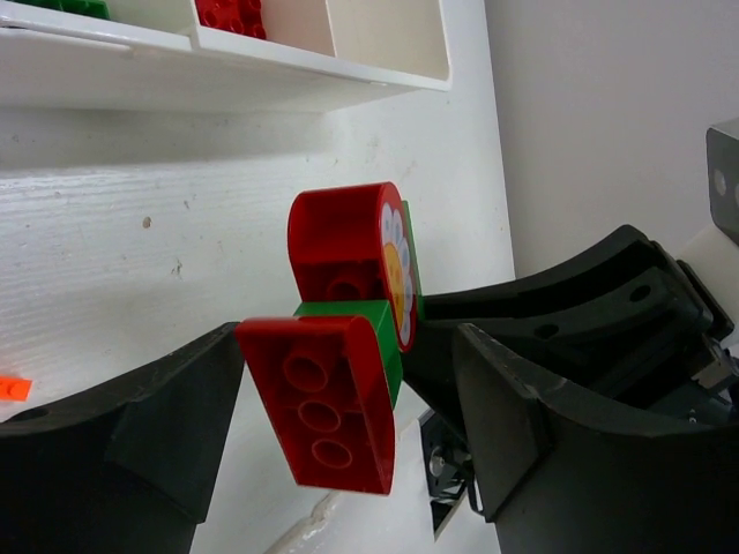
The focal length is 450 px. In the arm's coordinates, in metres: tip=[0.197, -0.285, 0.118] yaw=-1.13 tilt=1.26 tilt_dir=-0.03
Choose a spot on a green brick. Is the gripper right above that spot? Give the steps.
Green brick: pixel (378, 311)
Where the gripper would land: (354, 332)
Error right in the picture ≈ -0.006 m (measured in the arm's xy plane; from this camera angle, the point appears right of the landing spot)
Error up in the picture ≈ 0.006 m
Picture right, in the arm's axes = (cos(yaw), sin(yaw)) = (cos(-1.13), sin(-1.13)) = (0.427, -0.904)
Picture up, in the arm's axes = (-sin(yaw), cos(yaw)) = (0.904, 0.427)
Move = error right × picture right + error up × picture up = -0.006 × (0.427, -0.904) + 0.006 × (0.904, 0.427) = (0.003, 0.008) m
New position = tip + move = (0.197, -0.285) + (0.003, 0.008) = (0.200, -0.277) m
Length of the move = √(0.003² + 0.008²) = 0.009 m
Lined up (within 0.02 m)? 0.009 < 0.02, so yes
